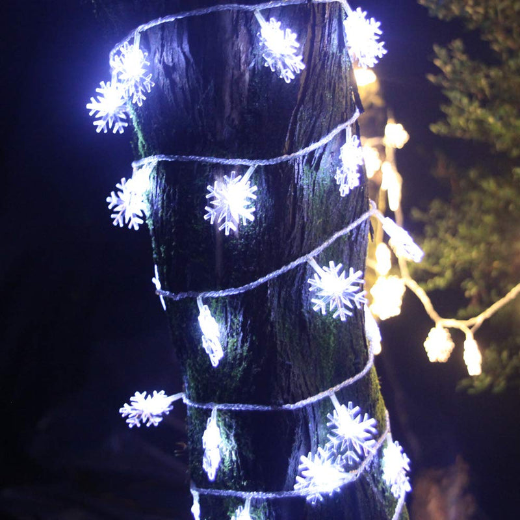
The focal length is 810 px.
the illuminated snowflake cluster at (279, 49) depth estimate:
55.6 centimeters
the glowing snowflake ornament at (211, 446) camera depth:
61.2 centimeters
depth at pixel (340, 69):
62.2 centimeters
spatial distance the glowing snowflake ornament at (211, 446) to the illuminated snowflake cluster at (279, 49):
29.6 centimeters
straight-line distance pixel (268, 350) to pixel (340, 69):
22.2 centimeters
pixel (192, 194) to pixel (253, 247) straight line:
6.2 centimeters
